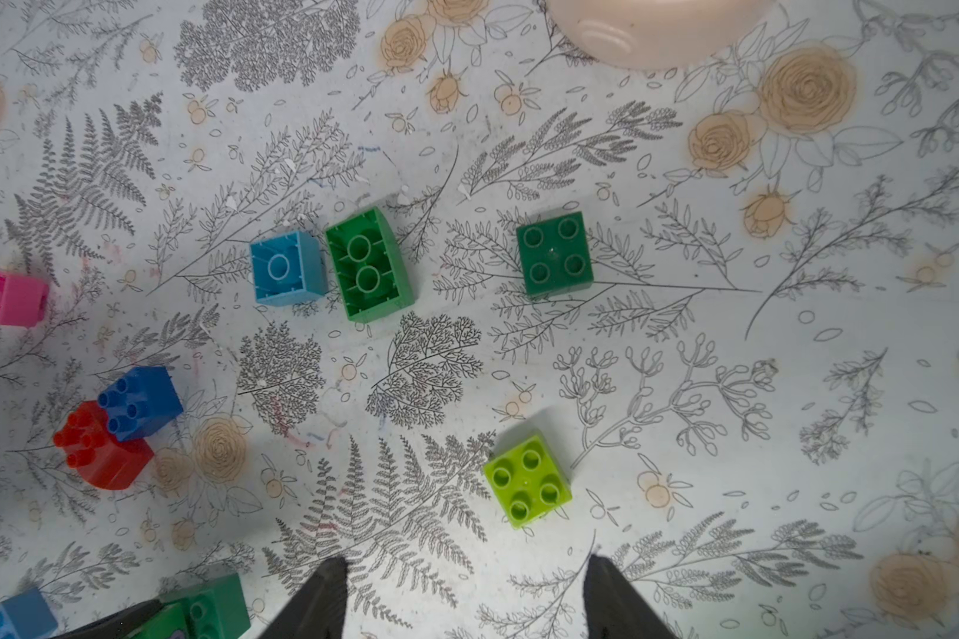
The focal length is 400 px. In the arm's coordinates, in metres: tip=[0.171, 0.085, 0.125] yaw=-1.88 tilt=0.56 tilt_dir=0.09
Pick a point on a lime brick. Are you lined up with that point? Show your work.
Lime brick: at (527, 482)
Where the gripper would land: (514, 479)
Offset right in the picture: about 0.006 m
Offset up in the picture: about -0.001 m
Picture right, in the arm's axes = (cos(yaw), sin(yaw)) = (cos(-1.88), sin(-1.88)) = (-0.304, -0.953)
Picture up, in the arm's axes = (-sin(yaw), cos(yaw)) = (0.953, -0.304)
Move = offset right * picture right + offset up * picture up = 0.006 * (-0.304, -0.953) + (-0.001) * (0.953, -0.304) = (-0.003, -0.005) m
Target = tip + move = (0.171, 0.085) + (-0.003, -0.005) = (0.168, 0.080) m
Distance to move = sqrt((-0.003)^2 + (-0.005)^2) = 0.006 m
Lined up (within 0.02 m)? 0.006 < 0.02, so yes
